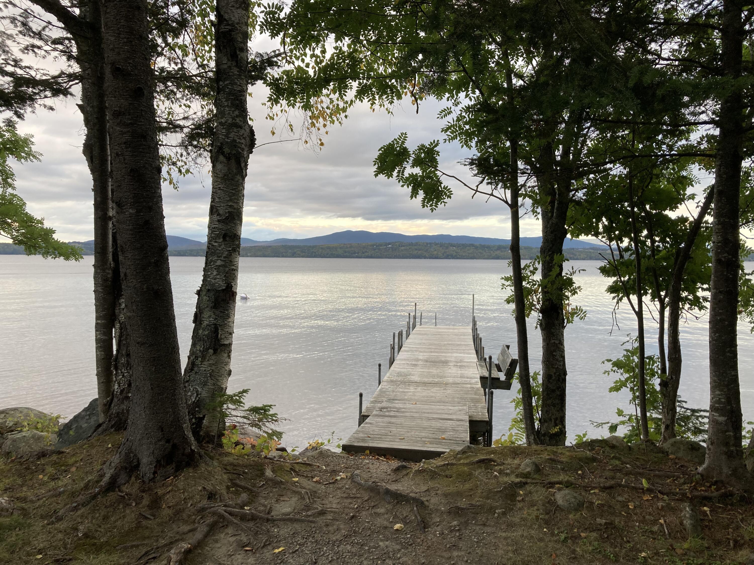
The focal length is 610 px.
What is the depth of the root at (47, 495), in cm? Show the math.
Edge pixels: (30, 500), (65, 488)
True span ≈ 26.2 cm
Apparent span = √((65 − 30)² + (500 − 488)²) = 37 px
Distance from the camera = focal length × true span ÷ apparent span = 610 × 26.2 ÷ 37 = 431.9 cm
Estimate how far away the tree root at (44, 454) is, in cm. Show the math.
Edge pixels: (17, 458), (63, 450)
True span ≈ 41.4 cm
Apparent span = √((63 − 17)² + (458 − 450)²) = 47 px
Distance from the camera = focal length × true span ÷ apparent span = 610 × 41.4 ÷ 47 = 537.3 cm
